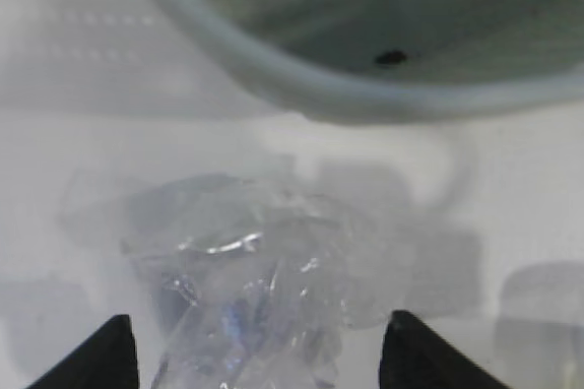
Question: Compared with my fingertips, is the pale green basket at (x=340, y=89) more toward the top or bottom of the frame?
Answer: Top

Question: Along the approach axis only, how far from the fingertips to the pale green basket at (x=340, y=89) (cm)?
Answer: 3.4 cm

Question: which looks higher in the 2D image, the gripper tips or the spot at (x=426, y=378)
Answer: The gripper tips

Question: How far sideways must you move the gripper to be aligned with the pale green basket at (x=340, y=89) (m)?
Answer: Right: 0.023 m

